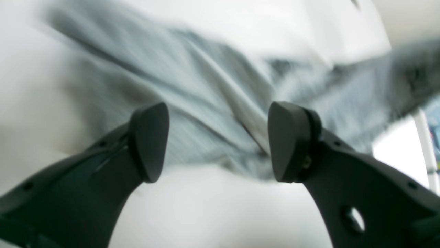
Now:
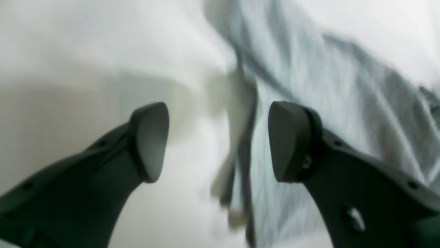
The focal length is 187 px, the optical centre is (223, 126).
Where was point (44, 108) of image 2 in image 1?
out of view
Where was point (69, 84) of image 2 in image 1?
out of view
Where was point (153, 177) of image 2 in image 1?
on the gripper
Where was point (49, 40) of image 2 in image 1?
out of view
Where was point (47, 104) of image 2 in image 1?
out of view
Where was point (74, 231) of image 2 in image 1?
on the gripper
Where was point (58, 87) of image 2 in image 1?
out of view
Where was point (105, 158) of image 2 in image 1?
on the gripper
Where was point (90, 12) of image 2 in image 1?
out of view
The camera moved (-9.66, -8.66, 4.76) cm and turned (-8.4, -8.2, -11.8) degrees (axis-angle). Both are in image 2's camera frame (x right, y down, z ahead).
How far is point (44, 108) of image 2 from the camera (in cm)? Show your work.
In image 1: out of view, so can't triangulate
Depth ≈ 9.8 cm
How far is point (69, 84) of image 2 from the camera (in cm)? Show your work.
In image 1: out of view, so can't triangulate
Depth ≈ 10.2 cm
